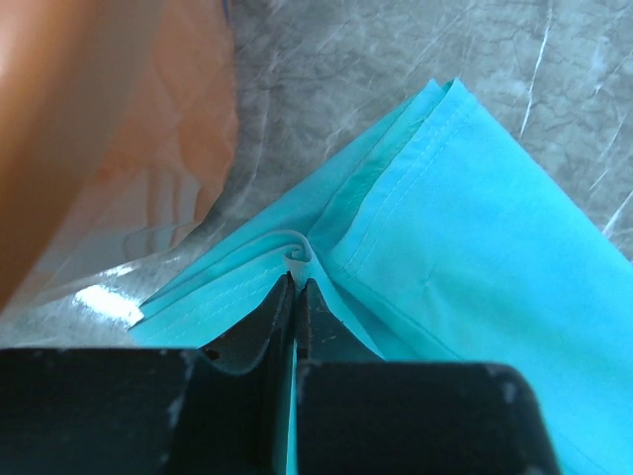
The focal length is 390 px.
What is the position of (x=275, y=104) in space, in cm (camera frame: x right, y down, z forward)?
(-2.0, -6.7, 19.1)

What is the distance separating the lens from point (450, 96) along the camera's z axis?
19.1cm

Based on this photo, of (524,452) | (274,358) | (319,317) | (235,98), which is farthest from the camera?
(235,98)

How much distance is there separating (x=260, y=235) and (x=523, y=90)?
0.15 metres

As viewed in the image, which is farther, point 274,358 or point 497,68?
point 497,68

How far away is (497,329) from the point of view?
0.644ft

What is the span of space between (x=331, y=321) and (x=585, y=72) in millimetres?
198

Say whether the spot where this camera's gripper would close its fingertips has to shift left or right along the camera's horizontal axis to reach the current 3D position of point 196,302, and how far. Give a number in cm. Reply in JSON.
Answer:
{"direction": "left", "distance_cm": 5.1}

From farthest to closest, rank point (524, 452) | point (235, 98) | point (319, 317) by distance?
1. point (235, 98)
2. point (319, 317)
3. point (524, 452)

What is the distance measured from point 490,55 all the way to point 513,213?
0.08 m

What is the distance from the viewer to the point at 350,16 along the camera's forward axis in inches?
7.53

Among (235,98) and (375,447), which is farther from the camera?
(235,98)

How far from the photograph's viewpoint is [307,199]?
0.625 feet

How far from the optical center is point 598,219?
7.86 inches

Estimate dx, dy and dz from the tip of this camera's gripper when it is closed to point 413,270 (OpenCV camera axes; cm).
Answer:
(5.5, -0.3, 4.3)

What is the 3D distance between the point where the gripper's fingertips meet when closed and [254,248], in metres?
0.05

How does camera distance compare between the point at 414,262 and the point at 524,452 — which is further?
the point at 414,262

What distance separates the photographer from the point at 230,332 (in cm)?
9.0

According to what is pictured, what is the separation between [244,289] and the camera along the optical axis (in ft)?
0.61

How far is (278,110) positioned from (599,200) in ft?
0.56

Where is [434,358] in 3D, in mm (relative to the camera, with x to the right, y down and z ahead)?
(60, 60, 194)

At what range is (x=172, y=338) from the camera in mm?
187

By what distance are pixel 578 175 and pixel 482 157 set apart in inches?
2.14

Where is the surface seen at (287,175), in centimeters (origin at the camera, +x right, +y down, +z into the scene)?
(-1.4, -3.2, 19.2)

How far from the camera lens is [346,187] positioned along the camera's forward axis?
19.0 centimetres

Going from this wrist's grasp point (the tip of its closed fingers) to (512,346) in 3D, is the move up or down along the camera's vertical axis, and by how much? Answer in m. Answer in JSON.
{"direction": "down", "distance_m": 0.037}

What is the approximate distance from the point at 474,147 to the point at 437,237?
0.156ft
